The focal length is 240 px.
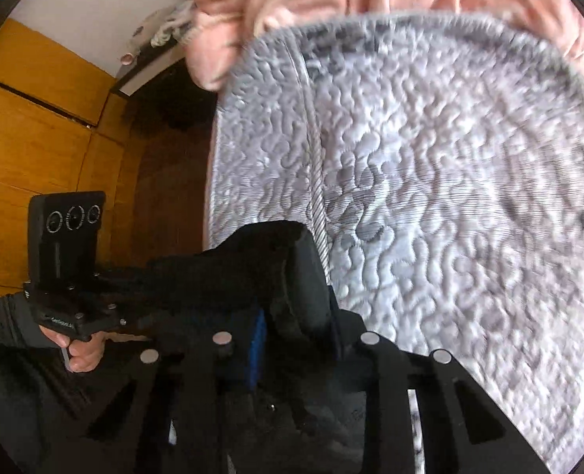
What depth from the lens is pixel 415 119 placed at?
0.218 metres

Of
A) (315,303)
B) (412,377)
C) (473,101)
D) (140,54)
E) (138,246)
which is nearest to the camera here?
(412,377)

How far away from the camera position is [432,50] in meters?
0.209

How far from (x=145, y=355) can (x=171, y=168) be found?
3.899 feet

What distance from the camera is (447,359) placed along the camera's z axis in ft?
0.202

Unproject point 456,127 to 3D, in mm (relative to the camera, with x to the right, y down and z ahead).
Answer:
(177, -118, 198)

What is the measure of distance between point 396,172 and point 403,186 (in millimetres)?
16

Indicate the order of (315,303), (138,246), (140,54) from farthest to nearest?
(138,246)
(140,54)
(315,303)

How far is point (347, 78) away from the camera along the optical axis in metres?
0.257

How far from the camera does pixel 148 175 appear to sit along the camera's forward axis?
1.128 m

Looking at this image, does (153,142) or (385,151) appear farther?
(153,142)

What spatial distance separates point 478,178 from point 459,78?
5.46 inches

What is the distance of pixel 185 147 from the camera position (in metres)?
1.035

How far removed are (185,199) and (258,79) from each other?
0.810 m

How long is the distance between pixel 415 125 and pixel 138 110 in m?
1.434

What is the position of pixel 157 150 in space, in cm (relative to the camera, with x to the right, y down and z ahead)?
(-74.4, -47.2, 112.5)

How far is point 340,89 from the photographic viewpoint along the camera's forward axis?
0.259 metres

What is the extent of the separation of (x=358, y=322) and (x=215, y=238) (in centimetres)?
25.8

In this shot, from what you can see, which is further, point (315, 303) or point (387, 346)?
point (315, 303)

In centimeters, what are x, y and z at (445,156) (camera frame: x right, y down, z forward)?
(15.7, -8.2, 20.1)

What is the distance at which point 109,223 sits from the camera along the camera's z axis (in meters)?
1.027

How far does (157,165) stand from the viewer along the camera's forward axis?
1106 millimetres

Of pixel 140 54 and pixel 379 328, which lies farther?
pixel 140 54
